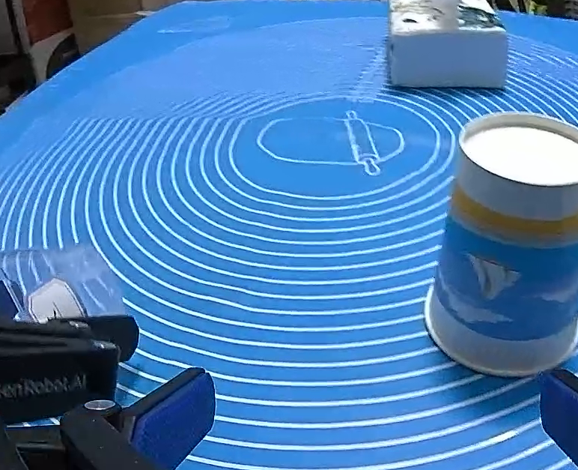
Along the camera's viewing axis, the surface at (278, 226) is 30.2 cm out.
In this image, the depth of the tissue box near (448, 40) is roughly 39.1 cm.
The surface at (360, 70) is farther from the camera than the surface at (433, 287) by 23.5 cm.
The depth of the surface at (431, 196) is 30.8 cm.
